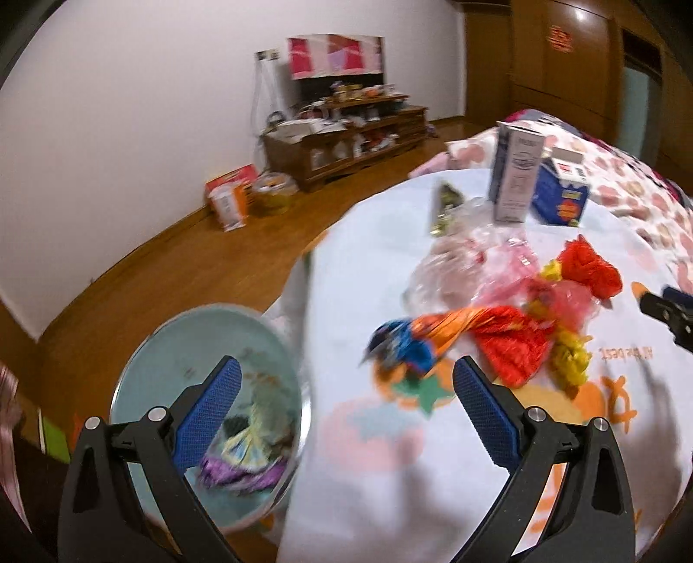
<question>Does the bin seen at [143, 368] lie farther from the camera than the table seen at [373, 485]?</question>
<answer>yes</answer>
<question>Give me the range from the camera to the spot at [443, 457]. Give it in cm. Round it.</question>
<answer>13</answer>
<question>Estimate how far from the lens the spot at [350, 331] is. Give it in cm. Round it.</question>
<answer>21</answer>
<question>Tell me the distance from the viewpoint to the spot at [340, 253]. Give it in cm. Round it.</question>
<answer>28</answer>
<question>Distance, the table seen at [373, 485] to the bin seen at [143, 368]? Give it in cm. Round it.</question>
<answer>26</answer>
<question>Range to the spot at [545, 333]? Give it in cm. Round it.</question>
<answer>16</answer>
